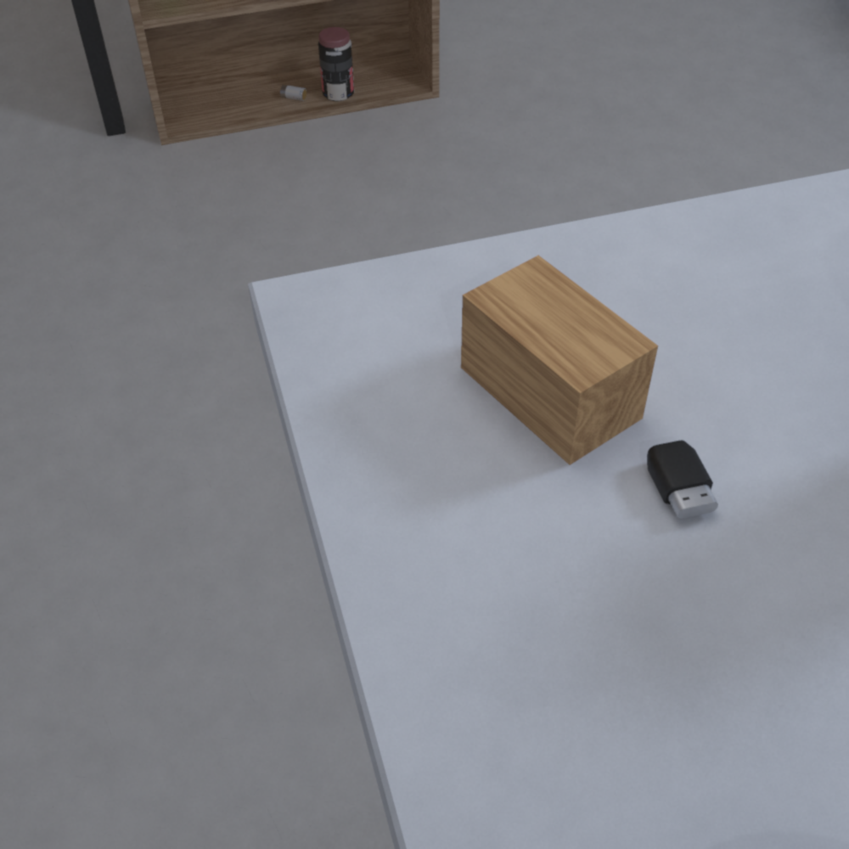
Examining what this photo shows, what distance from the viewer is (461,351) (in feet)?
1.628

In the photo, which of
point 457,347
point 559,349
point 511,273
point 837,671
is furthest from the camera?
point 457,347

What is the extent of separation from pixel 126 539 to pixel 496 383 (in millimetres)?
1158

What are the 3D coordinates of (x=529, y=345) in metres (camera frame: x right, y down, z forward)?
(0.044, -0.033, 0.449)

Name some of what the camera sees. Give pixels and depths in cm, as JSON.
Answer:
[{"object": "block", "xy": [556, 357], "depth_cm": 44.4}]

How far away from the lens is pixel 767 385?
495 mm

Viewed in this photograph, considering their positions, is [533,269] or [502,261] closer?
[533,269]

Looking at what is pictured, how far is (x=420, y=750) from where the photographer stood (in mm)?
378

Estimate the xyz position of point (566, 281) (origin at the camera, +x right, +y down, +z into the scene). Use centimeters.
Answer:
(6.3, -6.4, 47.6)

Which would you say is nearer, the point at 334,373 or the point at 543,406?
the point at 543,406

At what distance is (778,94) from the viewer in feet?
7.537

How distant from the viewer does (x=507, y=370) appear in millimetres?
470

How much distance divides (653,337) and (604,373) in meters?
0.090

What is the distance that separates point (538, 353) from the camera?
0.445 metres

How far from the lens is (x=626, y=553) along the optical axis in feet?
1.420

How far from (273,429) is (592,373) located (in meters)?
1.269

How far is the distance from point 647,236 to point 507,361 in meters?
0.151

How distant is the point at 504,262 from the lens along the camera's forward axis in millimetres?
555
